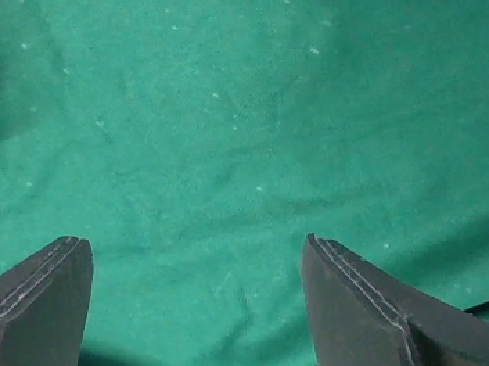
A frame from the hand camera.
[INFO] gap fingertips the green cloth @ 244,49: 0.114 m.
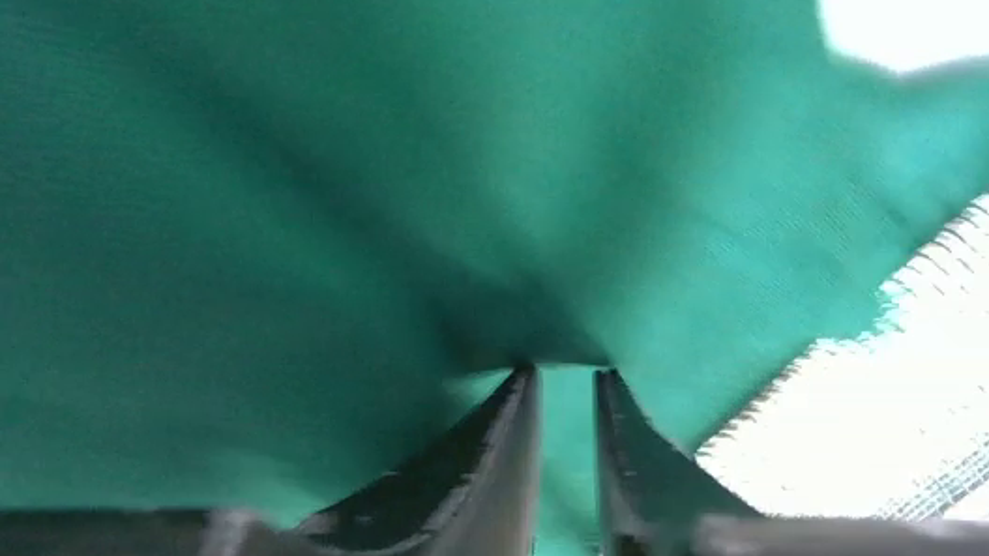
[INFO] gap fingertips the green cloth @ 377,120: 0.067 m.
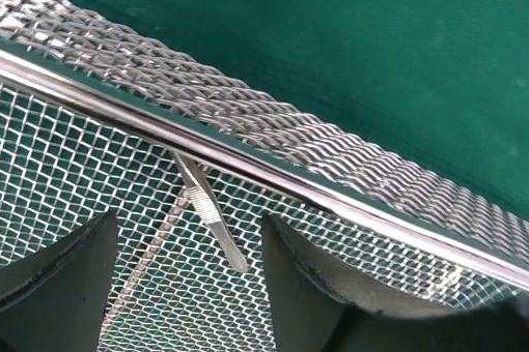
[INFO] gap fingertips the green cloth @ 394,28: 0.096 m.
